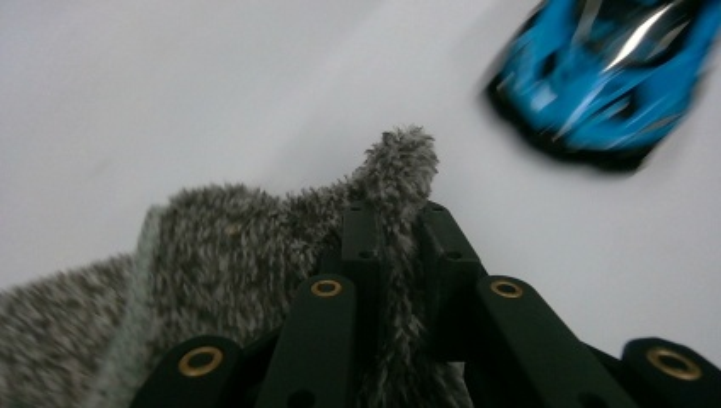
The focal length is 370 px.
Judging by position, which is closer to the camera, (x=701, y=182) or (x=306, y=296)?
(x=306, y=296)

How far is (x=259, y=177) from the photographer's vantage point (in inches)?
5.79

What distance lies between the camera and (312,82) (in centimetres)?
16.6

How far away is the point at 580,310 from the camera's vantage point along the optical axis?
0.123 m

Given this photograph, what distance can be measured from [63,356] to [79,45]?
0.154 metres

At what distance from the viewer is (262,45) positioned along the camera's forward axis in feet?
0.578

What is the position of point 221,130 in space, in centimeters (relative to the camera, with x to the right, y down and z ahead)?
(-5.9, -3.2, 15.7)

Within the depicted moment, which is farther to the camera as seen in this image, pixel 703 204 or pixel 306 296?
pixel 703 204

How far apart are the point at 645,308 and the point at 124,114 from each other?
0.710ft

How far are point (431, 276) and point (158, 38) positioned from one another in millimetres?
180

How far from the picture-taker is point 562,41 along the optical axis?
143 millimetres

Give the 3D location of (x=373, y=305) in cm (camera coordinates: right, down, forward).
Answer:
(0.3, 2.2, 7.9)

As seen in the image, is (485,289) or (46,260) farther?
(46,260)

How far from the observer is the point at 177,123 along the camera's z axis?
15.9 cm

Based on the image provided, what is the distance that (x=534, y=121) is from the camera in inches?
5.63

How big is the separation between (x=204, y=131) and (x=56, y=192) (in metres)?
0.062

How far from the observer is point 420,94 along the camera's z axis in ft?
0.530
